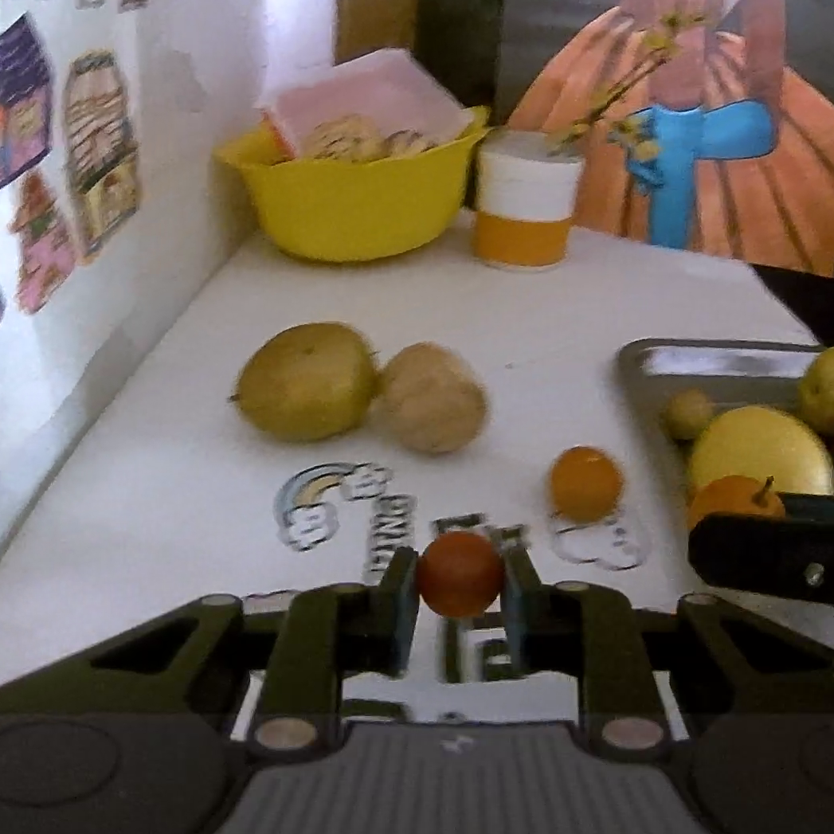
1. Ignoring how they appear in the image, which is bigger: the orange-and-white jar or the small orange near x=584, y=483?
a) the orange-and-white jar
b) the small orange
a
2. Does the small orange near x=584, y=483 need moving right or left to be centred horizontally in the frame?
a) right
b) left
b
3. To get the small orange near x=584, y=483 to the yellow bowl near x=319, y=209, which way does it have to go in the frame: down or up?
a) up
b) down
a
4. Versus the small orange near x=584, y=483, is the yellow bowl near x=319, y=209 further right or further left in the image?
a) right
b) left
b
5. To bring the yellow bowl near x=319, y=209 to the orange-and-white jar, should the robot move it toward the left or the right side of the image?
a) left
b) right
b
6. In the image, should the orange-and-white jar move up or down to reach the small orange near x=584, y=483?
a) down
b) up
a
